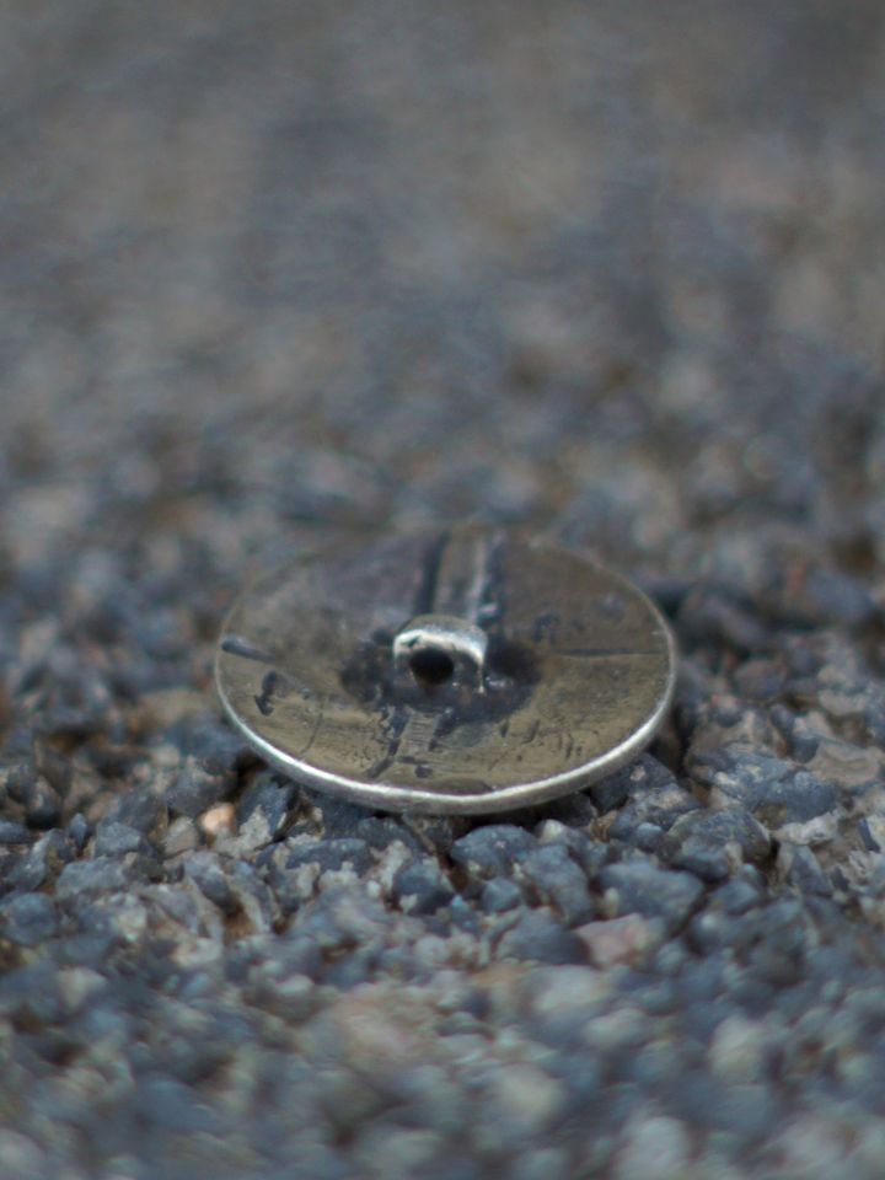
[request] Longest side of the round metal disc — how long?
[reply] Taking its longest dimension, the round metal disc measures about 0.022m.
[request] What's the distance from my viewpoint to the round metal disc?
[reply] The range from the camera to the round metal disc is 0.093m.
